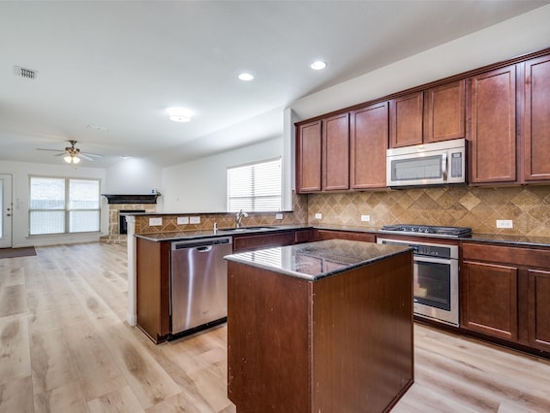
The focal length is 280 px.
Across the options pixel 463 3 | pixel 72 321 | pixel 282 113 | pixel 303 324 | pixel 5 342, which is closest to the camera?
pixel 303 324

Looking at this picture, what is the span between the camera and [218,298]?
280 cm

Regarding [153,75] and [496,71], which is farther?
[153,75]

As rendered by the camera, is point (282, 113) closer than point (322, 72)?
No

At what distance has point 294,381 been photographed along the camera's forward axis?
1.20m

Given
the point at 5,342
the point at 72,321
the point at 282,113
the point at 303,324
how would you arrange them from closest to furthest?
the point at 303,324 < the point at 5,342 < the point at 72,321 < the point at 282,113

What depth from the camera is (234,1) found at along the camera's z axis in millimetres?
2072

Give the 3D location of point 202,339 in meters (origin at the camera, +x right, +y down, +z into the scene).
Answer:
(-0.65, 1.20, 2.56)

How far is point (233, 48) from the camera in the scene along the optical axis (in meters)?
2.70

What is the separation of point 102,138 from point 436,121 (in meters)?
6.19

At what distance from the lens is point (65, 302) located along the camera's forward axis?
3515 millimetres

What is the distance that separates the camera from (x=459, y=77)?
2.72 m

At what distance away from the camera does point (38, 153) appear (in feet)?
24.0

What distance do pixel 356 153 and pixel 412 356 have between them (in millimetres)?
2442

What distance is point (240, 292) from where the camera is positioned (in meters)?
1.48

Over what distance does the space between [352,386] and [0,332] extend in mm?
3285

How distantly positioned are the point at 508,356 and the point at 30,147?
358 inches

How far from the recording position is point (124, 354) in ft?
7.59

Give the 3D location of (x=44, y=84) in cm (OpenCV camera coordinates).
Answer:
(-275, -145, 342)

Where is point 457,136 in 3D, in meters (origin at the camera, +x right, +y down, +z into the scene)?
(1.78, -0.69, 2.74)

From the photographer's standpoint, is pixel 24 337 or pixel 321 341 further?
pixel 24 337

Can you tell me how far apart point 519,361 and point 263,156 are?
177 inches

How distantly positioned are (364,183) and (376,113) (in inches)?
33.4
